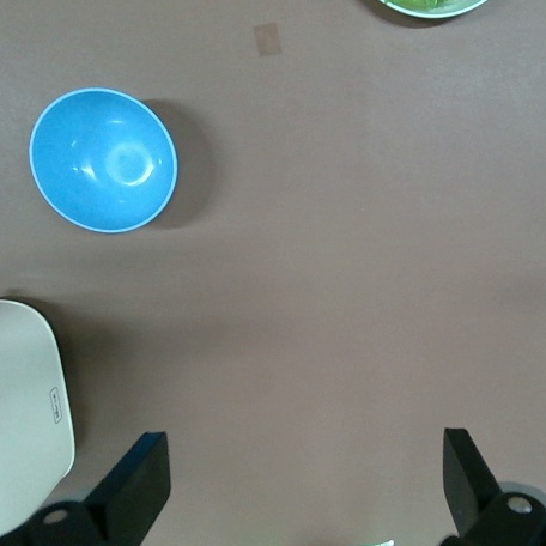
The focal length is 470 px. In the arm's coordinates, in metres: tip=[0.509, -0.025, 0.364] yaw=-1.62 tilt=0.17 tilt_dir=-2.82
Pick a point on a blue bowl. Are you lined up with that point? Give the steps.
Blue bowl: at (103, 157)
Spot straight below the gripper: (307, 237)
Offset right in the picture ≈ -0.207 m
Offset up in the picture ≈ 0.095 m
Picture right, in the arm's axes = (cos(yaw), sin(yaw)) = (cos(-1.62), sin(-1.62)) = (-0.049, -0.999)
Picture up, in the arm's axes = (-sin(yaw), cos(yaw)) = (0.999, -0.049)
Move = offset right × picture right + offset up × picture up = -0.207 × (-0.049, -0.999) + 0.095 × (0.999, -0.049) = (0.105, 0.202) m
Goal = tip + move = (0.509, -0.025) + (0.105, 0.202) = (0.614, 0.177) m
Distance to move = √(0.105² + 0.202²) = 0.228 m
Lined up (within 0.02 m)? 0.228 ≥ 0.02, so no
